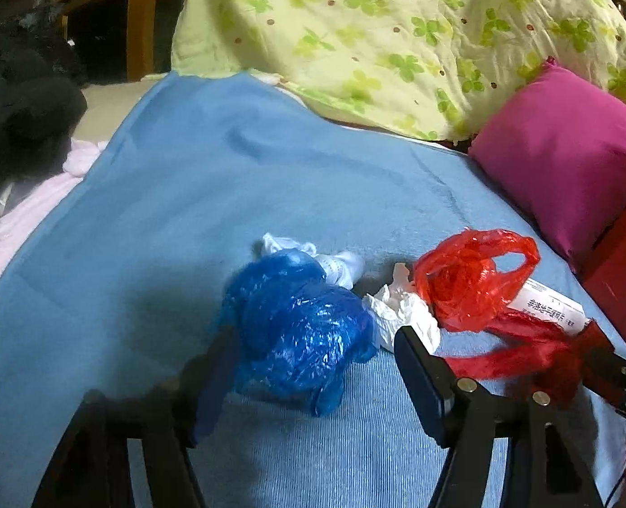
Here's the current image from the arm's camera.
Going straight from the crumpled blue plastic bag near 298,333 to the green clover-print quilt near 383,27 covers 0.821 m.
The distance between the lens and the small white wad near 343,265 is 0.182 m.
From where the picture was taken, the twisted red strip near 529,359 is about 0.152 m away.
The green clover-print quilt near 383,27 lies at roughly 0.552 m from the camera.
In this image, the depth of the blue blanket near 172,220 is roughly 0.242 m.
